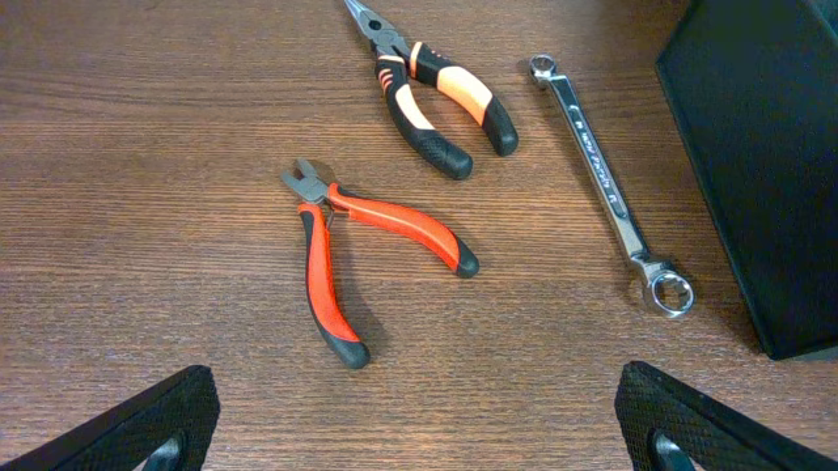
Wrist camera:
### What side-to-side motion aligns the claw with the red cutters? Spell it out.
Four centimetres to the left.

### Verify: TCP axis passes within 4 centimetres of the wrench. Reply YES or NO.
NO.

### Along the approach vector, what's the offset from the TCP to the wrench? Spell it out.
Thirteen centimetres.

### Distance the end effector must still advance to come level with the red cutters? Spell it out.
Nine centimetres.

